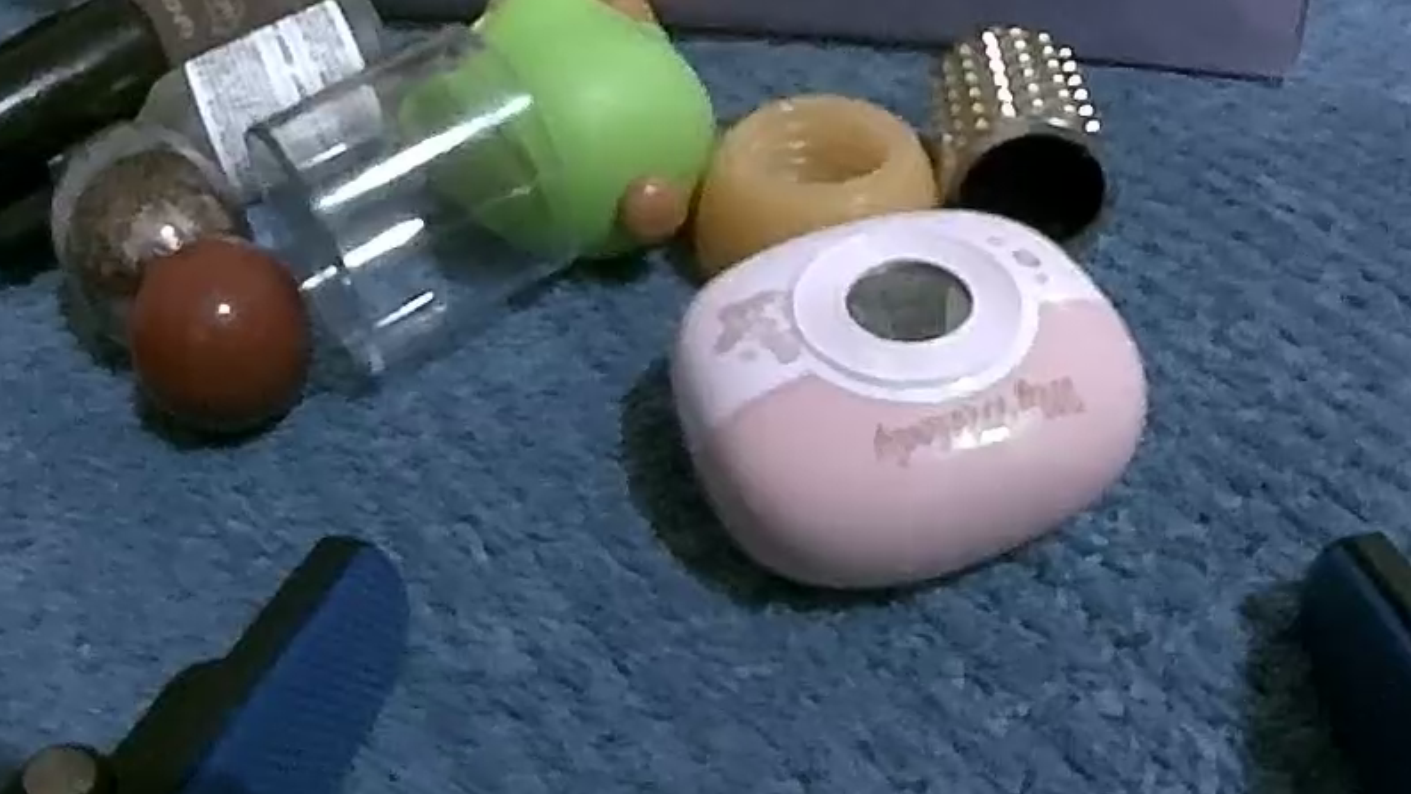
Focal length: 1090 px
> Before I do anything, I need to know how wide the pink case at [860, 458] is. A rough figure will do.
Around 48 mm.
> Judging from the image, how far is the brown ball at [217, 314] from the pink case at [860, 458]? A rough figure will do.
Around 85 mm.
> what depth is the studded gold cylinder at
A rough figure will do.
Around 147 mm.
